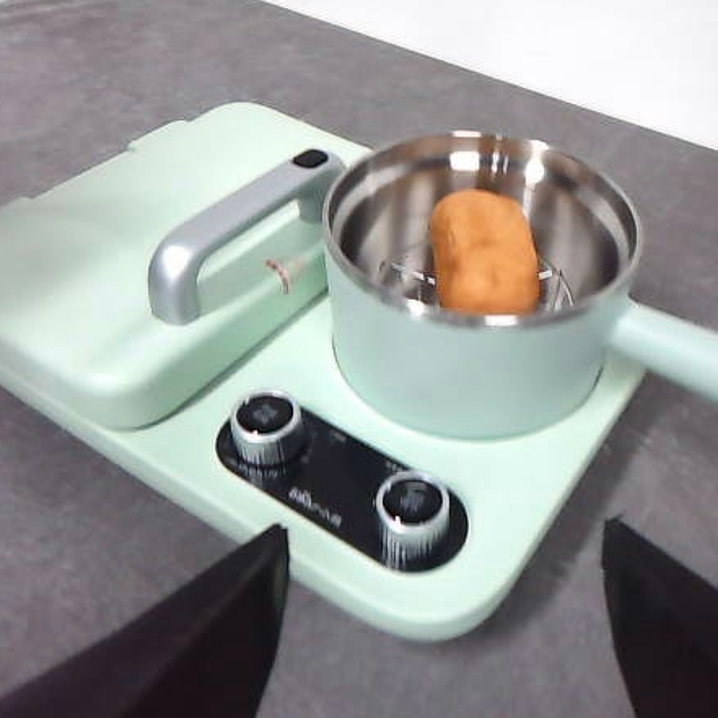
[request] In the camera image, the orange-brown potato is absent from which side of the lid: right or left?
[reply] left
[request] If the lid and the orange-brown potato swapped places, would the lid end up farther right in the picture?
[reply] yes
